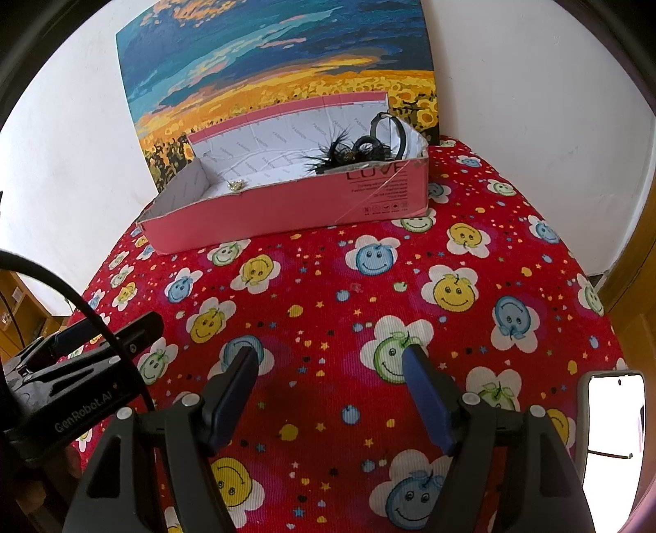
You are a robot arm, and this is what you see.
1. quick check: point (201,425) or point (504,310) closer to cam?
point (201,425)
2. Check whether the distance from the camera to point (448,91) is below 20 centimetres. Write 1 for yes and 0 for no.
0
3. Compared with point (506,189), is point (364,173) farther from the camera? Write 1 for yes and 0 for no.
0
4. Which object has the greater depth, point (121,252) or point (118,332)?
point (121,252)
